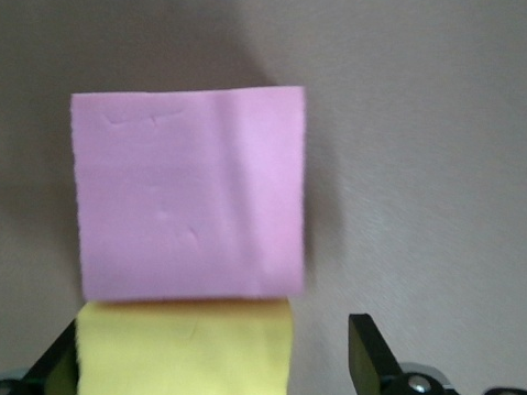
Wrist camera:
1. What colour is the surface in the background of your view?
Grey
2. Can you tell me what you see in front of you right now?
I see a pinkish-purple block right next to a yellow one against a plain grey surface, with dark gripper fingers at the lower edges.
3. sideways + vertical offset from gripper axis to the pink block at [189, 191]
0.006 m left, 0.058 m up
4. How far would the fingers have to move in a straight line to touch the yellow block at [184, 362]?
0.042 m
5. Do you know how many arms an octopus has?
Eight arms
